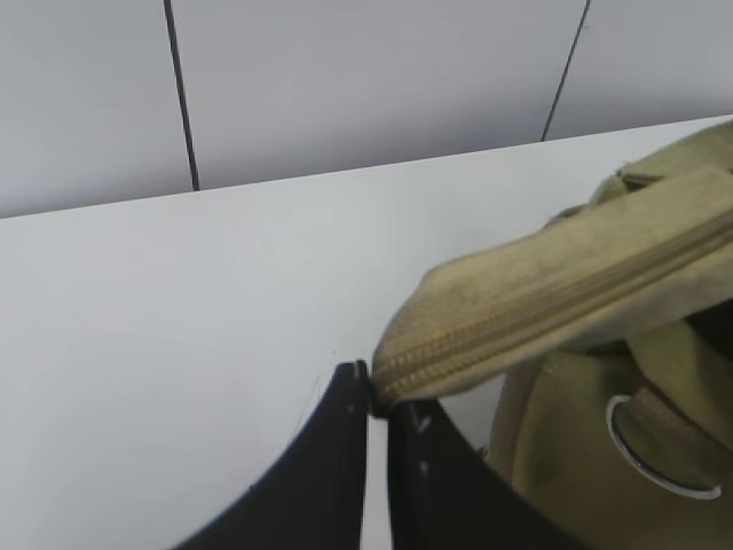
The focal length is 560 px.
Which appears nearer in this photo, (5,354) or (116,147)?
(5,354)

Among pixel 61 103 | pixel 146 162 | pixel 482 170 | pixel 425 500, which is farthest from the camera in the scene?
pixel 482 170

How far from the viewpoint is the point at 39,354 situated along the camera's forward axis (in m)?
0.350

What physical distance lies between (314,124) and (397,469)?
44.6 centimetres

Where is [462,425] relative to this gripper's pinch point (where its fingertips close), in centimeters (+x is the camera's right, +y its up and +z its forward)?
(5.4, -6.9, 21.4)

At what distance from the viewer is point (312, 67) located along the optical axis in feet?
1.530

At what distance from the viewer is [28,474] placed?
29.6 cm

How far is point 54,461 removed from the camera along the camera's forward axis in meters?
0.303

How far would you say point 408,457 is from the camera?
8.2cm

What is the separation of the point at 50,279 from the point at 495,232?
1.103ft

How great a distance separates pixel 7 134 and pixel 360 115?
0.278 meters

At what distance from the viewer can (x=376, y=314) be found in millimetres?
393

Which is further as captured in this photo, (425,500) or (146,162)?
(146,162)

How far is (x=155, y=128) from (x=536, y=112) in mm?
380

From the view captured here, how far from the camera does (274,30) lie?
1.423 feet

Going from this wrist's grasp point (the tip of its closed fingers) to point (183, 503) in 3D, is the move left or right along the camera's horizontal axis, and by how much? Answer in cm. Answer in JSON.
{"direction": "left", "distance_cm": 9.6}

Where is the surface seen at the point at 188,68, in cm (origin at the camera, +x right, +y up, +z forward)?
(-13.5, 14.2, 42.9)

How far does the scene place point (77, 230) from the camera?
433 mm

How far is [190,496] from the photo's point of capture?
0.966ft

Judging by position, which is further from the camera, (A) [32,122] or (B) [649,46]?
(B) [649,46]

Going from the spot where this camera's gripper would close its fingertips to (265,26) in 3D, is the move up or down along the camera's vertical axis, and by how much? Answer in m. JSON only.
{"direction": "up", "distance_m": 0.205}

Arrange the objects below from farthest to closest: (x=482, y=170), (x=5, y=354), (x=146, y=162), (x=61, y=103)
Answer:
(x=482, y=170)
(x=146, y=162)
(x=61, y=103)
(x=5, y=354)

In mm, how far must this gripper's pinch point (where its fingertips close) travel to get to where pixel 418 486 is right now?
46

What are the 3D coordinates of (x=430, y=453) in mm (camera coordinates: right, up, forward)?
(9, -29, 83)

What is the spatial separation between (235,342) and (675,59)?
1.813ft

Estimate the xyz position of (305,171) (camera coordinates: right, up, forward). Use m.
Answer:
(-0.059, 0.081, 0.537)

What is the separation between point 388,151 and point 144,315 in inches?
11.28
